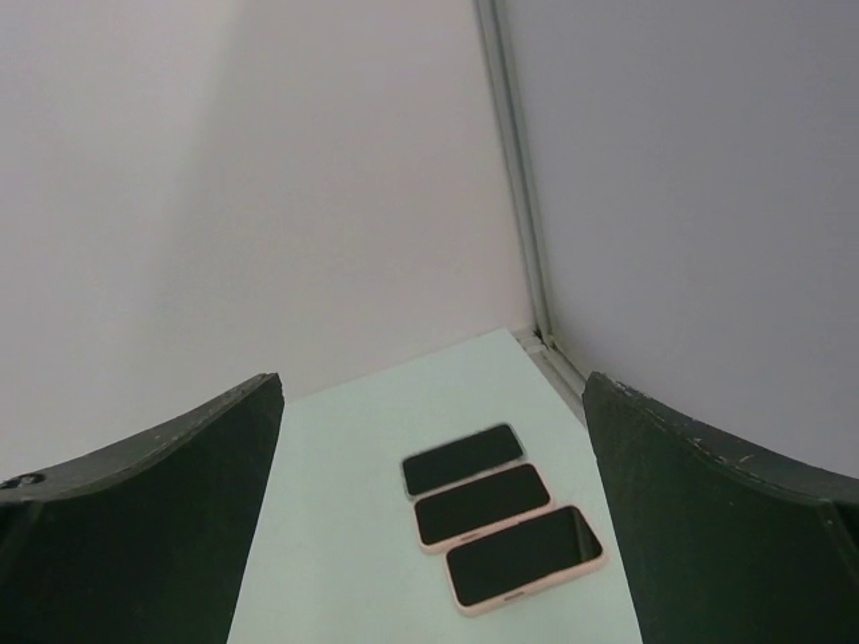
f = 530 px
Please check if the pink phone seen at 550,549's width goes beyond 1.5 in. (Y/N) Y
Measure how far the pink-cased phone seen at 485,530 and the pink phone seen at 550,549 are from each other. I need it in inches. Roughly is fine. The straight-line distance between the pink-cased phone seen at 485,530 and the pink phone seen at 550,549 is 3 in.
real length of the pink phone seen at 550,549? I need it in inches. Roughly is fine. The longest measurement of the pink phone seen at 550,549 is around 6 in.
